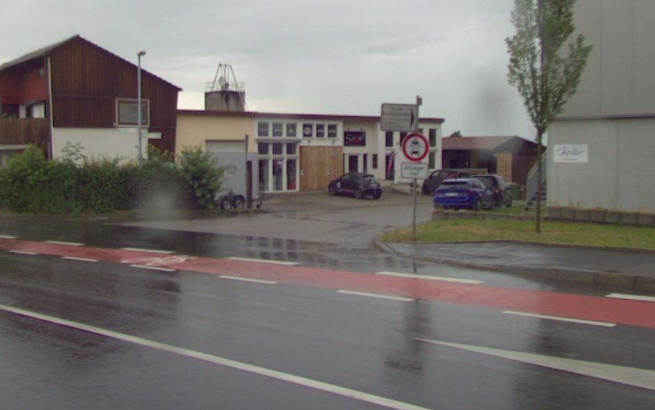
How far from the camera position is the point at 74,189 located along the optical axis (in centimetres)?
2579

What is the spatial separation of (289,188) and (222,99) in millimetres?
26409

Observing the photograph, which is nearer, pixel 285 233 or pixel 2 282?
pixel 285 233

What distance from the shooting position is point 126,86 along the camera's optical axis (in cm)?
3700

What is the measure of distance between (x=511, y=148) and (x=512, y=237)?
1740 inches

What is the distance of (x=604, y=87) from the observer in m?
24.8

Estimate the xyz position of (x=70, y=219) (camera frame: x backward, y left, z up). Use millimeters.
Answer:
(-25218, 9510, -566)

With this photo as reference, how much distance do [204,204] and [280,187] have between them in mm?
17029

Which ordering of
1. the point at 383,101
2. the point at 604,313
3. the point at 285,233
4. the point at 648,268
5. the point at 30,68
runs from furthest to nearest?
the point at 30,68, the point at 604,313, the point at 285,233, the point at 383,101, the point at 648,268

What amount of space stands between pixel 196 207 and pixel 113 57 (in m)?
12.9

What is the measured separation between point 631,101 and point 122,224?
18132 millimetres

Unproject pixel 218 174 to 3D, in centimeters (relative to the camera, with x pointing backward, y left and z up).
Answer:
(-2830, 445, 119)

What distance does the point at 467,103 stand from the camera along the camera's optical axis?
1432 centimetres

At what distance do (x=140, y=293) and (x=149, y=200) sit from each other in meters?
3.50

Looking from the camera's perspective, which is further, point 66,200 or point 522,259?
point 66,200

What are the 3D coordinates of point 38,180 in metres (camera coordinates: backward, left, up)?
(-25.25, 10.77, 0.85)

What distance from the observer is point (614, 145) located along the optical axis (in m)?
24.9

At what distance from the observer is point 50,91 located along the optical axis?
3435cm

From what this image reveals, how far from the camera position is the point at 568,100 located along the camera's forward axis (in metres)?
17.7

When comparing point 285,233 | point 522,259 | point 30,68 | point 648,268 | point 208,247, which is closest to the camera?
point 648,268

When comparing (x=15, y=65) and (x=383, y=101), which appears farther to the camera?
(x=15, y=65)

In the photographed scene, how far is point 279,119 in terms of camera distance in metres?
44.2

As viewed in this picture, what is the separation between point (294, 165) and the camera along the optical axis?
45216mm
